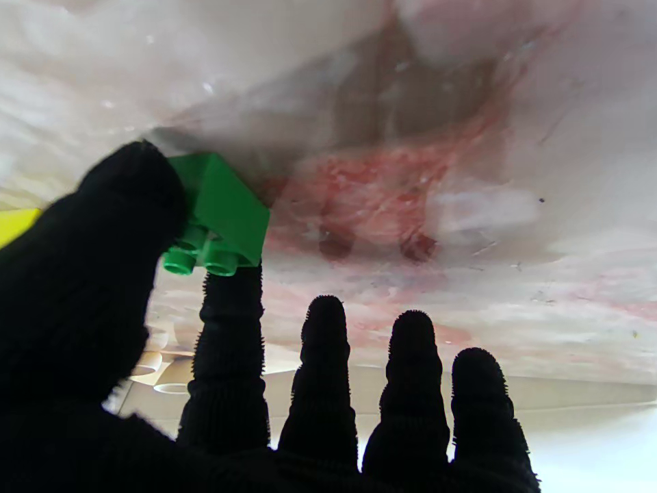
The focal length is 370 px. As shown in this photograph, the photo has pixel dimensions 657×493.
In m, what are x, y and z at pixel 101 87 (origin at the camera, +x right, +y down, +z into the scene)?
(-0.052, -0.036, 0.082)

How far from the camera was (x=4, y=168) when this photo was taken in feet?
0.387

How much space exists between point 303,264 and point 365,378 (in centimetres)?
31.7

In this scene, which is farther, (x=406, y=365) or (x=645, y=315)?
(x=645, y=315)

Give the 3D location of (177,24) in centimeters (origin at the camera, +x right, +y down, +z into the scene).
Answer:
(-2.8, -4.1, 6.7)

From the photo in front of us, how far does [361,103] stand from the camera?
0.267 feet

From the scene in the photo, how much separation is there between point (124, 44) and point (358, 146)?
0.055 m

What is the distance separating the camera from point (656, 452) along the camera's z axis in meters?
0.325

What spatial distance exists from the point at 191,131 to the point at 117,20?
0.030 metres

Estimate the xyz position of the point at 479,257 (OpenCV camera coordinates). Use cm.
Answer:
(5.7, 0.4, 14.8)

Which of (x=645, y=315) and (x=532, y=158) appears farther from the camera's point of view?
(x=645, y=315)

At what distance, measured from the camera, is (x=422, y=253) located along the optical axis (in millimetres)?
149

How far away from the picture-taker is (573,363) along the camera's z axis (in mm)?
305

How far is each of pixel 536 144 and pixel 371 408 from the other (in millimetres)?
402

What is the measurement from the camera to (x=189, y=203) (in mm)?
95

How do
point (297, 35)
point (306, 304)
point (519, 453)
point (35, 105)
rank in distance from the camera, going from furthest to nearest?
point (306, 304) → point (519, 453) → point (35, 105) → point (297, 35)

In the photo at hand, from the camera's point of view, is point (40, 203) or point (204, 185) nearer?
point (204, 185)

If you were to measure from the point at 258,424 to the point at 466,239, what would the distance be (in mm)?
92

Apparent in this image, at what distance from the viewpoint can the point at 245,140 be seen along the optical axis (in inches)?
3.76

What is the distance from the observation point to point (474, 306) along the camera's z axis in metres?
0.203

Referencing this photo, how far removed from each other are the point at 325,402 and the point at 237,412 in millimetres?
32

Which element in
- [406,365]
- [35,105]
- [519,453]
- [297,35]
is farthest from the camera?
[406,365]

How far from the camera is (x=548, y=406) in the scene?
362 millimetres
